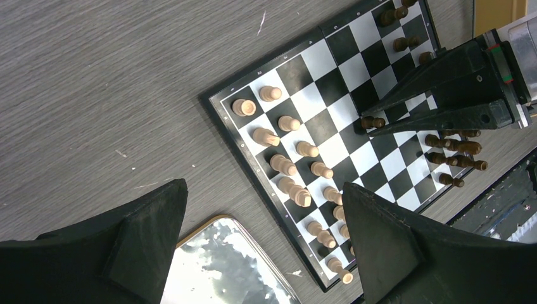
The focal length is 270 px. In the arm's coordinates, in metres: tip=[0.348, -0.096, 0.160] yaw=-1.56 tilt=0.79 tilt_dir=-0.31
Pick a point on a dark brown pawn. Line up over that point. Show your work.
Dark brown pawn: at (372, 123)
Where the gripper would land: (222, 152)
Offset right in the picture ≈ 0.163 m
Offset up in the picture ≈ 0.031 m
Picture right, in the arm's axes = (cos(yaw), sin(yaw)) = (cos(-1.56), sin(-1.56)) = (0.011, -1.000)
Picture up, in the arm's axes = (-sin(yaw), cos(yaw)) = (1.000, 0.011)
Move = offset right * picture right + offset up * picture up = 0.163 * (0.011, -1.000) + 0.031 * (1.000, 0.011) = (0.033, -0.163) m
Target = tip + move = (0.348, -0.096) + (0.033, -0.163) = (0.381, -0.259) m
Length of the move = sqrt(0.033^2 + (-0.163)^2) = 0.166 m
Lined up before moving (within 0.02 m)? 0.166 >= 0.02, so no
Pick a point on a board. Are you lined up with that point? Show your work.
Board: at (338, 68)
Where the gripper would land: (222, 152)
Offset right in the picture ≈ 0.123 m
Offset up in the picture ≈ 0.090 m
Picture right, in the arm's axes = (cos(yaw), sin(yaw)) = (cos(-1.56), sin(-1.56)) = (0.011, -1.000)
Picture up, in the arm's axes = (-sin(yaw), cos(yaw)) = (1.000, 0.011)
Move = offset right * picture right + offset up * picture up = 0.123 * (0.011, -1.000) + 0.090 * (1.000, 0.011) = (0.091, -0.122) m
Target = tip + move = (0.348, -0.096) + (0.091, -0.122) = (0.439, -0.218) m
Length of the move = sqrt(0.091^2 + (-0.122)^2) = 0.152 m
Lined up (within 0.02 m)? 0.152 >= 0.02, so no
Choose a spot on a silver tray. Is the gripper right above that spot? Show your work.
Silver tray: at (224, 272)
Where the gripper would land: (222, 152)
Offset right in the picture ≈ 0.000 m
Offset up in the picture ≈ -0.135 m
Picture right, in the arm's axes = (cos(yaw), sin(yaw)) = (cos(-1.56), sin(-1.56)) = (0.011, -1.000)
Picture up, in the arm's axes = (-sin(yaw), cos(yaw)) = (1.000, 0.011)
Move = offset right * picture right + offset up * picture up = 0.000 * (0.011, -1.000) + (-0.135) * (1.000, 0.011) = (-0.135, -0.001) m
Target = tip + move = (0.348, -0.096) + (-0.135, -0.001) = (0.213, -0.097) m
Length of the move = sqrt((-0.135)^2 + (-0.001)^2) = 0.135 m
Lined up (within 0.02 m)? 0.135 >= 0.02, so no
